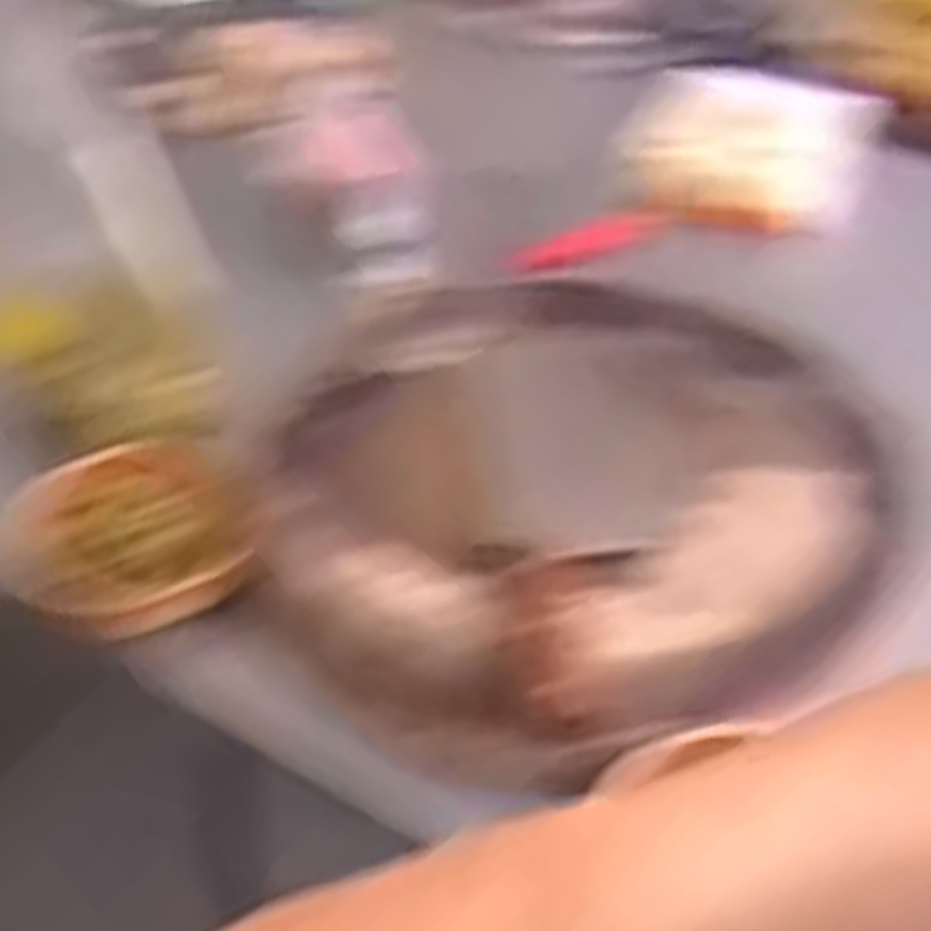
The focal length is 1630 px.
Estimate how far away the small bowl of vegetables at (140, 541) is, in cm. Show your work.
Edges: (0, 541), (253, 541)
True span ~ 13.7 cm
Span in pixels = 253 - 0 = 253 px
Distance = focal length * true span / span in pixels = 1630 * 13.7 / 253 = 88.3 cm
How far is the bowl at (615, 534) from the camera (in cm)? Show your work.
Edges: (268, 534), (891, 534)
True span ~ 32.8 cm
Span in pixels = 891 - 268 = 623 px
Distance = focal length * true span / span in pixels = 1630 * 32.8 / 623 = 85.8 cm
